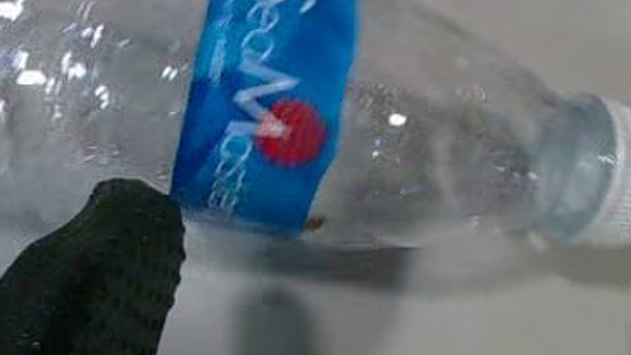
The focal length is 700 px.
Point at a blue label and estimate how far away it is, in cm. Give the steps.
Pixel: (278, 38)
Opposite edges: (194, 77), (339, 106)
Span in the image = sqrt((339 - 194)^2 + (106 - 77)^2) = 148 px
Actual span: about 2.5 cm
Distance from the camera = focal length * actual span / span in the image = 700 * 2.5 / 148 = 11.8 cm
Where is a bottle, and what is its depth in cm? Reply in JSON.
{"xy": [18, 42], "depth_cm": 12.3}
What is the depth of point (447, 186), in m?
0.144
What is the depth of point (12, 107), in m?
0.124
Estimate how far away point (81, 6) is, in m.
0.128
